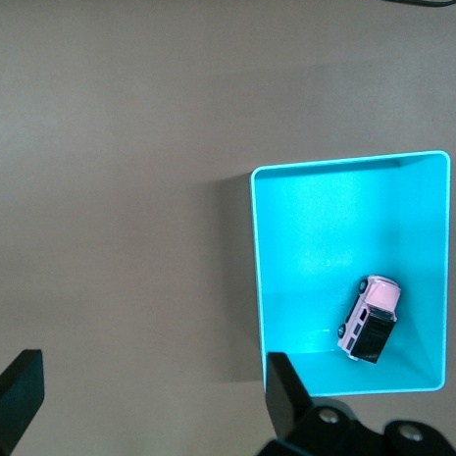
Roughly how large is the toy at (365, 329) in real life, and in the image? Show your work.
True size ≈ 12.9 cm
Edge pixels: (352, 358), (389, 279)
Size in pixels = sqrt((389 - 352)^2 + (358 - 279)^2) = 87 px
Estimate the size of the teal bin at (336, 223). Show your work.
True size ≈ 33.0 cm
Edge pixels: (349, 159), (361, 393)
Size in pixels = sqrt((361 - 349)^2 + (393 - 159)^2) = 234 px
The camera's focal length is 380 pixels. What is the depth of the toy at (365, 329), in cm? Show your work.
Depth = focal length * true size / size in pixels = 380 * 12.9 / 87 = 56.3 cm
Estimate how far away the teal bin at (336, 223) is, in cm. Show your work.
Depth = focal length * true size / size in pixels = 380 * 33.0 / 234 = 53.6 cm
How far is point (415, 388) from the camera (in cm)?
50.8
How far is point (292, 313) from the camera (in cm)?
60.4
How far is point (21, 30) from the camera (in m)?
0.549
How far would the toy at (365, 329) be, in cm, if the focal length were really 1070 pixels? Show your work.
Depth = focal length * true size / size in pixels = 1070 * 12.9 / 87 = 158.7 cm
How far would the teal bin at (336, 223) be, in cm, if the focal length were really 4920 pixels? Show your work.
Depth = focal length * true size / size in pixels = 4920 * 33.0 / 234 = 693.8 cm
